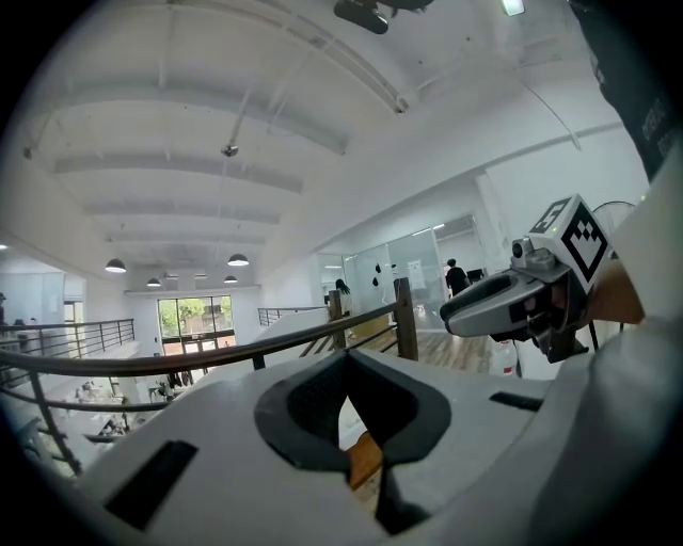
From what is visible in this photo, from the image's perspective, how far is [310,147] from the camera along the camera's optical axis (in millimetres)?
2388

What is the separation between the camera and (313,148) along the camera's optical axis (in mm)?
2420

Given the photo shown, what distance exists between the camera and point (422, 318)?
3.71 metres

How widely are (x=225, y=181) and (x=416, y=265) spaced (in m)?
4.85

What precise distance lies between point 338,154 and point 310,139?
59.6 centimetres

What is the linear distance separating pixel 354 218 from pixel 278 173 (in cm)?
212.4

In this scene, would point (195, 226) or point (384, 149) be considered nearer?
point (384, 149)

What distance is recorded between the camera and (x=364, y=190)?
2312 millimetres

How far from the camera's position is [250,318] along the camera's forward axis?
21.157 ft

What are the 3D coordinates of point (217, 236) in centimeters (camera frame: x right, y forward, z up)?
(-429.6, 461.8, 120.8)

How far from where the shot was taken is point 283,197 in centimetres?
388.2

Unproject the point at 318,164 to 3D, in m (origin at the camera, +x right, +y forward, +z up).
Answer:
(-0.516, 3.001, 2.247)

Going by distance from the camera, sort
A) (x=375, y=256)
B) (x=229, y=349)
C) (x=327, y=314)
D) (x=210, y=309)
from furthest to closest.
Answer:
(x=210, y=309)
(x=375, y=256)
(x=327, y=314)
(x=229, y=349)

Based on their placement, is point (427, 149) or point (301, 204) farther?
point (301, 204)

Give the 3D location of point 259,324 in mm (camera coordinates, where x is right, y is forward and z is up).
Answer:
(-3785, 6658, -2428)

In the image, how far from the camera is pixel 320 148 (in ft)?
7.99

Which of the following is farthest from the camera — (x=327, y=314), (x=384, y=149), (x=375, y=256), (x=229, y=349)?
(x=375, y=256)

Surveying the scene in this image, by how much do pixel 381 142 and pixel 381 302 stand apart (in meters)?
3.88

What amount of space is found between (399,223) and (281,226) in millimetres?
3418

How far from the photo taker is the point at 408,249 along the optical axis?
3.96 metres

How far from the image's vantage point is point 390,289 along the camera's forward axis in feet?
14.36

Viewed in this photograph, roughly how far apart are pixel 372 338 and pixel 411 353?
0.85 m

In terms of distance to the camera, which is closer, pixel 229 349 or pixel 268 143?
pixel 229 349
